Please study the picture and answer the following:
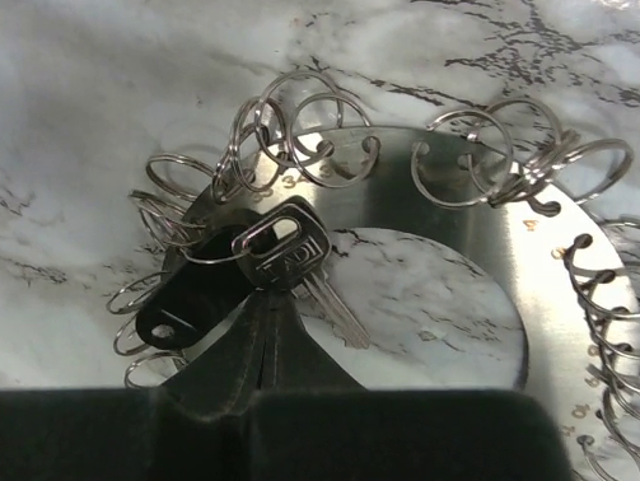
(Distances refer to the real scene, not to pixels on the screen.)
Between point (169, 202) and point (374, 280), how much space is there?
6.4cm

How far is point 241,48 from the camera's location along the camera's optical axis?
0.120m

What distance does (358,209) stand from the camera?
0.435ft

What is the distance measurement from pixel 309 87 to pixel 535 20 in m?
0.051

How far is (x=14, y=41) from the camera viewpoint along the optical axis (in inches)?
5.16

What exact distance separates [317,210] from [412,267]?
0.100ft

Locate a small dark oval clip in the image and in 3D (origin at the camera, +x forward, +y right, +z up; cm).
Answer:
(187,299), at (13.8, -3.7, -1.7)

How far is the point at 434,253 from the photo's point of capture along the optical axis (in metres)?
0.135

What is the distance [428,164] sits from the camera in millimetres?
124

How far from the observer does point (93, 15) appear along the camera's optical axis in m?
0.123

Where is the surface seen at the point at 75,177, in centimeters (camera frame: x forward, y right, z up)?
(14.8, -7.5, 1.9)

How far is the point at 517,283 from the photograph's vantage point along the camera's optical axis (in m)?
0.134

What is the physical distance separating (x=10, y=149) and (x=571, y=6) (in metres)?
0.155

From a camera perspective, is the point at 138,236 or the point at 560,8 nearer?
the point at 560,8

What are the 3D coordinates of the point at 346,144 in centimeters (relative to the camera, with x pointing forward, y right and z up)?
(12.5, 0.7, 2.4)

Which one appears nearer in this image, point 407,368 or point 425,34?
point 425,34

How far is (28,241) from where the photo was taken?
165 mm

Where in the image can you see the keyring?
(597,307)

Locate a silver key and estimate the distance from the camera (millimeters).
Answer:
[292,252], 136 millimeters

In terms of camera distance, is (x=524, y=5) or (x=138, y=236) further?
(x=138, y=236)
